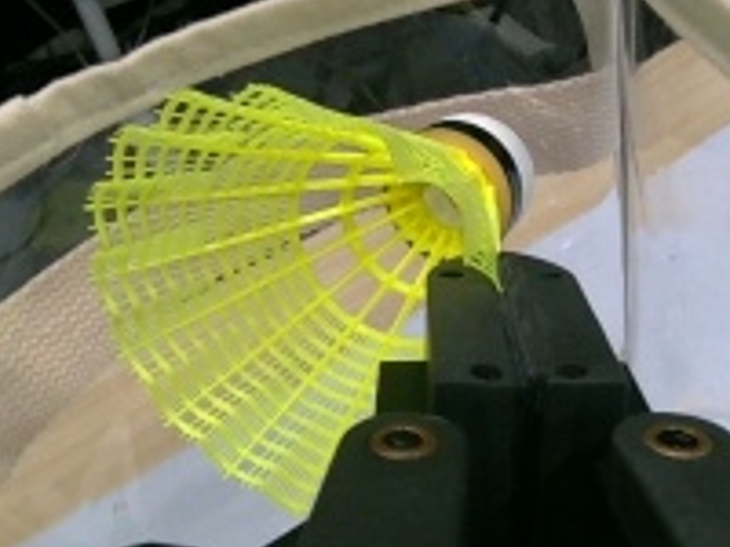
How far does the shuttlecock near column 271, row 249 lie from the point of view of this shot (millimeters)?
175 millimeters
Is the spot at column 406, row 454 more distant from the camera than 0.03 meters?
yes
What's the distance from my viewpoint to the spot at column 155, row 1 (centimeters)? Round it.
188 centimeters
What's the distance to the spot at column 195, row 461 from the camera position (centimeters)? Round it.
32 centimeters
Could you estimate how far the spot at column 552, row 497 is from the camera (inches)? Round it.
3 inches
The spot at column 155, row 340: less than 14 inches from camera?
yes
